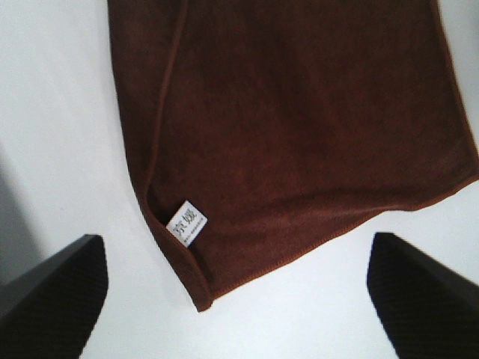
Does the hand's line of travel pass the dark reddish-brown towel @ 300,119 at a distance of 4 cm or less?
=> Nope
